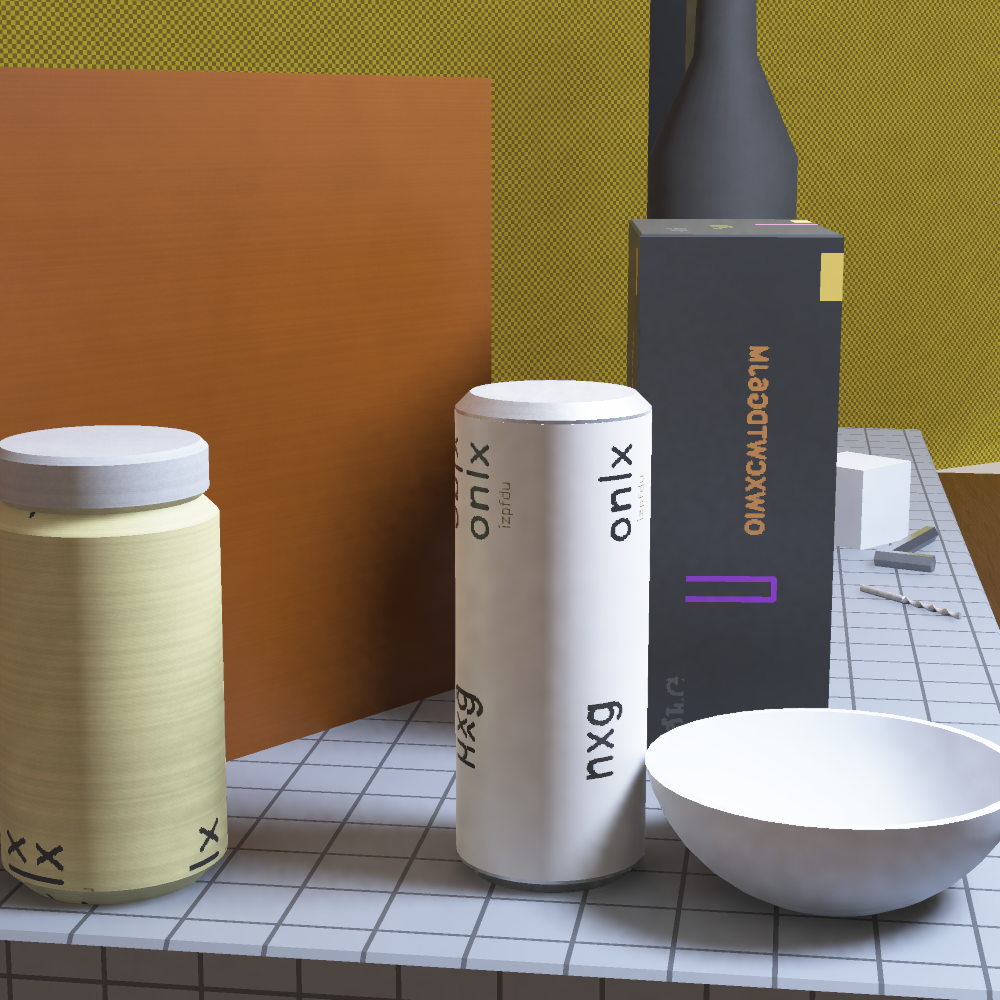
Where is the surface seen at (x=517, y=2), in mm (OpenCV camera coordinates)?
(37, -1056, 4223)

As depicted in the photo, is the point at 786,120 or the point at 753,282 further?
the point at 786,120

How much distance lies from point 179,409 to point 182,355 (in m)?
0.017

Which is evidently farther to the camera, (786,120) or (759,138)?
(786,120)

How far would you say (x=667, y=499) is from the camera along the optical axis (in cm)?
62.7

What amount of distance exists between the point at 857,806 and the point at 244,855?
17.7 centimetres

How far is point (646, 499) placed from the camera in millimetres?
531

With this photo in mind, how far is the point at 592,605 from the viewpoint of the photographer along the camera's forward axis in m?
0.522

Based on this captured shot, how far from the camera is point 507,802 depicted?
1.749ft

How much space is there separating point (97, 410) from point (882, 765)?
25.3 cm

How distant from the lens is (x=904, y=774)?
574 mm

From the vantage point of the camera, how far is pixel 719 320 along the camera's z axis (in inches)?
24.26

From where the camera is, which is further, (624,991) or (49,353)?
(49,353)

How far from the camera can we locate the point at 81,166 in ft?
1.886

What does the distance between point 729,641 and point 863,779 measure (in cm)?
7.5

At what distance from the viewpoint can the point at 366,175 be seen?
2.176 ft

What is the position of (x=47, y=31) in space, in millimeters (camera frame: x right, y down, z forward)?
(-837, -866, 3677)
